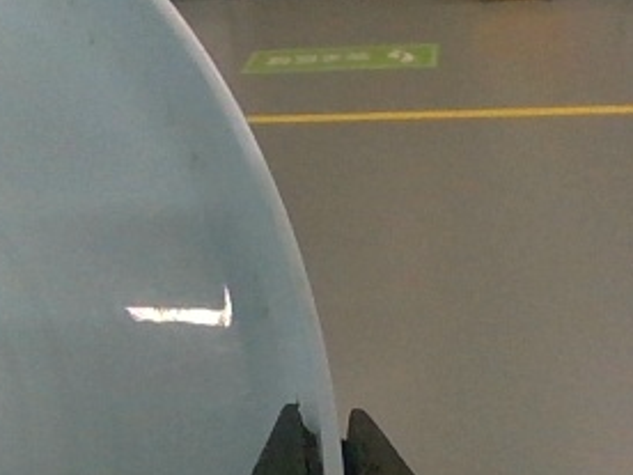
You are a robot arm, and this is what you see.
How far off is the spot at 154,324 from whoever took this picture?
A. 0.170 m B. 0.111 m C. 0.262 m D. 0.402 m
B
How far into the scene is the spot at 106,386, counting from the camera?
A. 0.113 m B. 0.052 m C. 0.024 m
A
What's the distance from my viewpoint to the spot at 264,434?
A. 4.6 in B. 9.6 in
A
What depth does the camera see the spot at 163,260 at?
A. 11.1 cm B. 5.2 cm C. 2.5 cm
A
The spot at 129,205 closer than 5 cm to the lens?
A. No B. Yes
A
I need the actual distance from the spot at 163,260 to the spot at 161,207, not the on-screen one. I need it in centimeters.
0.6 cm.
